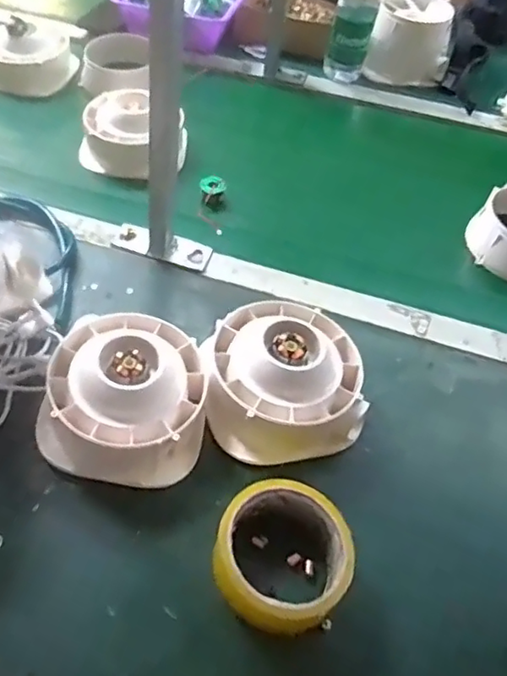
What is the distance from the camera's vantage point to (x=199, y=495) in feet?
1.591

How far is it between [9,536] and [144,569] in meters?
0.105

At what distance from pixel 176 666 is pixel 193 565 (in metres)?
0.064

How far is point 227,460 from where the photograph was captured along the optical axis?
0.509 meters

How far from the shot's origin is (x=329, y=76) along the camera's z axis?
3.069 feet

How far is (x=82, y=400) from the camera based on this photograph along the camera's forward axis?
460 mm

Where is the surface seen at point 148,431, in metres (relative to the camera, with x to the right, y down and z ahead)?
(-0.082, 0.071, 0.462)

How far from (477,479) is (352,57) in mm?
660

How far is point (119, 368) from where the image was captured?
1.536 feet

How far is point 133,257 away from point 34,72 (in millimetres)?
396

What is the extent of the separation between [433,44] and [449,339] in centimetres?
51.8

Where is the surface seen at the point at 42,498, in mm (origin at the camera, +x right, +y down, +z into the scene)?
(-165, 124, 464)

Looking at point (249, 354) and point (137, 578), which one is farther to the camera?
point (249, 354)

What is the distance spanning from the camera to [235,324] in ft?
1.768

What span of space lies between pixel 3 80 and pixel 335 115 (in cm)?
54.9

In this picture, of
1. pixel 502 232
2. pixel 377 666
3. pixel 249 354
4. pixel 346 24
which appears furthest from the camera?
pixel 346 24

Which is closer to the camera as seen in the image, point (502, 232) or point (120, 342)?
point (120, 342)

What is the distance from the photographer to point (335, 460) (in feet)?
1.736

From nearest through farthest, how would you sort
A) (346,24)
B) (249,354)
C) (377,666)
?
(377,666) < (249,354) < (346,24)

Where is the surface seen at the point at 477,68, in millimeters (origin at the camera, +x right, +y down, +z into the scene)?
(353, -429, 952)

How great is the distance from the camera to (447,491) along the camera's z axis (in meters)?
0.524

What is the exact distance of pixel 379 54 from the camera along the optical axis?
0.915m

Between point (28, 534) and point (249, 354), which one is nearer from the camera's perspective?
point (28, 534)
